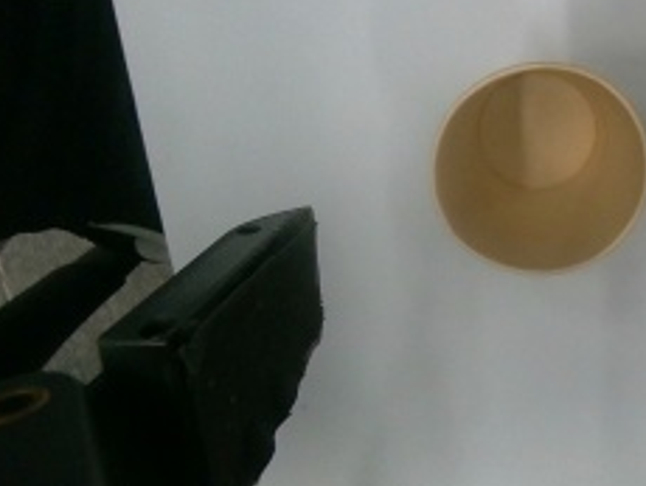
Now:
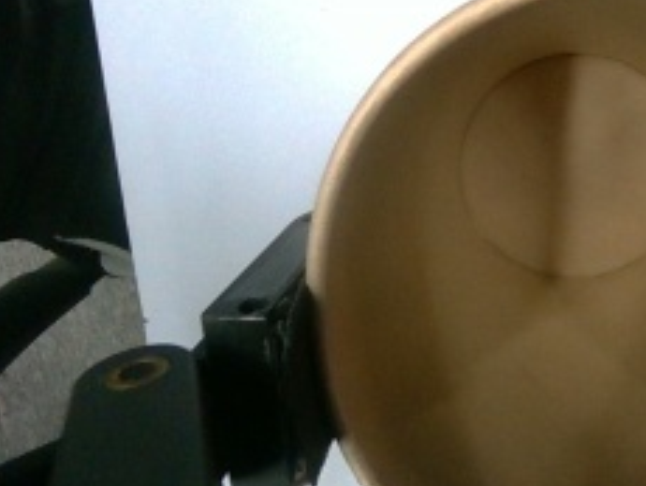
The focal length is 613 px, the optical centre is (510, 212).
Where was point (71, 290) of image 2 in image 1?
[101, 286]
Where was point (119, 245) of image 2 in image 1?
[152, 228]
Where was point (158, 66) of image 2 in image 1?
[183, 33]
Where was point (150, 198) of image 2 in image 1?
[182, 172]
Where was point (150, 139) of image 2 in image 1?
[179, 111]
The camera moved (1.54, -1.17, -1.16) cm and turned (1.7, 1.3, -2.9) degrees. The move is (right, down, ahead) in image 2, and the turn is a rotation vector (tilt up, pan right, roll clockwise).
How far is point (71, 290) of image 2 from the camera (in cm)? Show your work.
Same point in image 1: (101, 286)
Lens distortion: small
Corrected for the turn = (101, 286) rotated by (-1.7, -1.3, 2.9) degrees = (75, 284)
Shift in y = 284 - 290 = -6 px, too small to triangulate
Depth by eye ~ 46.6 cm
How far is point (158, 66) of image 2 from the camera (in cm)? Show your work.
Same point in image 1: (183, 33)
Lens distortion: small
Corrected for the turn = (183, 33) rotated by (-1.7, -1.3, 2.9) degrees = (177, 34)
Shift in y = 34 - 66 = -32 px
Pixels from centre = 34 - 212 = -178 px
Depth = (focal length * move down - pixels from centre * move ahead) / shift = (613 * (-1.17) - (-178) * (-1.16)) / (-32) = (-717.21 - 206.48) / (-32) = -923.69 / (-32) = 28.9 cm
